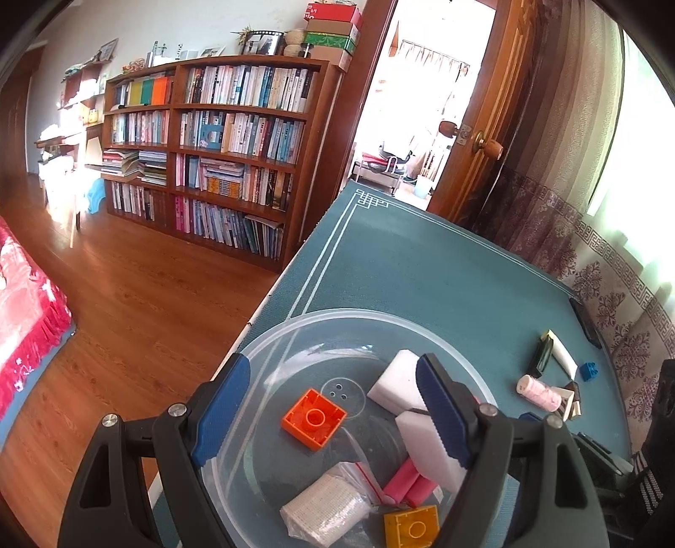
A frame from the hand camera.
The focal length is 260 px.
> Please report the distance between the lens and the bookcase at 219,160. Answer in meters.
1.13 meters
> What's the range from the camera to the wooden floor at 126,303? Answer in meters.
0.96 meters
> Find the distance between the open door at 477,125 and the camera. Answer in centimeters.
47 centimeters
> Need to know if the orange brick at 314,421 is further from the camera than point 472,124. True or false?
false
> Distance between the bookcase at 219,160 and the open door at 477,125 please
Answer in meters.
1.18 meters
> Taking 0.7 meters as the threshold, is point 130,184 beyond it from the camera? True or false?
true
